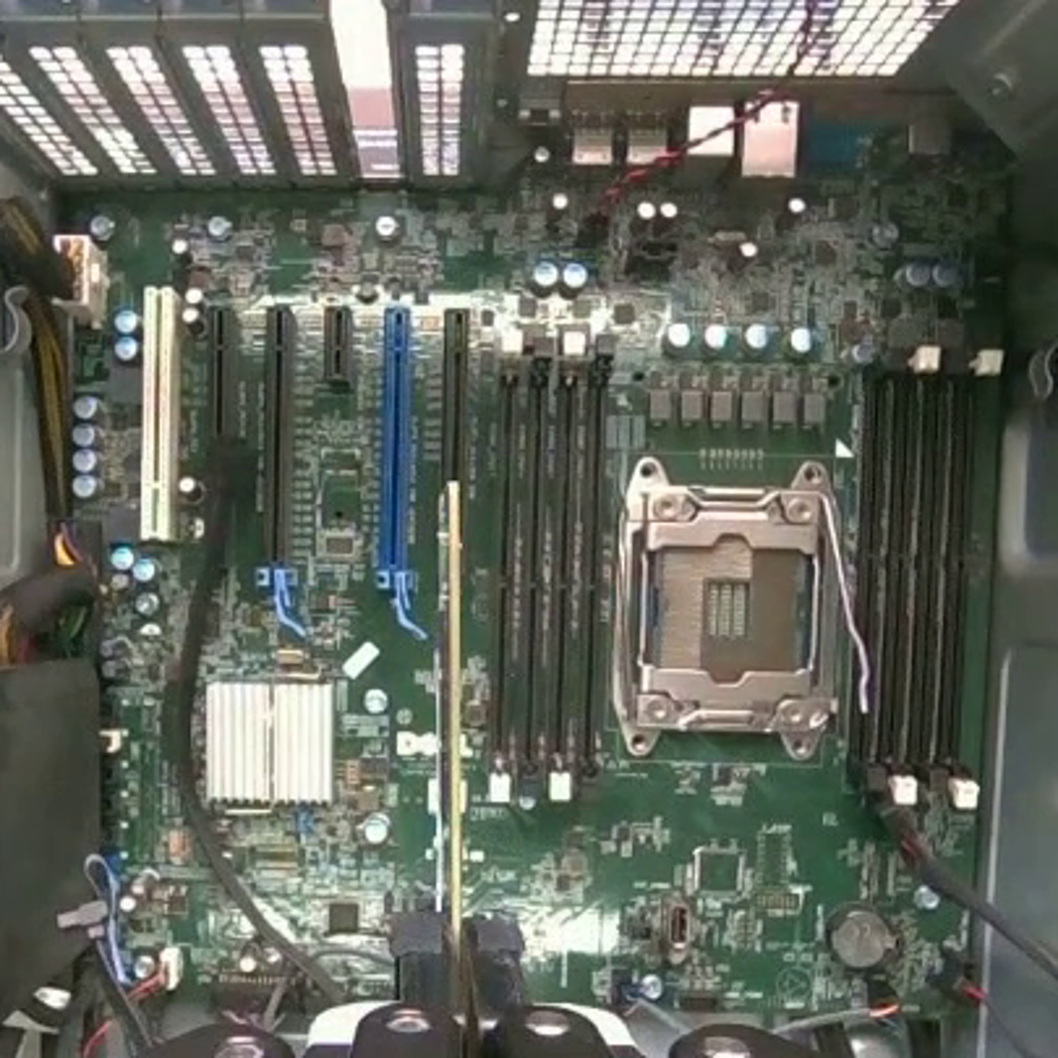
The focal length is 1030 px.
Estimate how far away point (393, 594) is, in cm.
36.1
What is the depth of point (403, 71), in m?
0.274
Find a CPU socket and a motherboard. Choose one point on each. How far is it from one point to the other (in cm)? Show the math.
CPU socket: at (727, 581), depth ≈ 35.4 cm
Motherboard: at (693, 398), depth ≈ 34.8 cm
Gap in the image plane ≈ 6.3 cm
Depth gap = 35.4 − 34.8 = 0.6 cm
Straight-line distance = √(gap in the image plane² + depth gap²) = √(6.3² + 0.6²) = 6.3 cm
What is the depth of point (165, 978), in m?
0.369
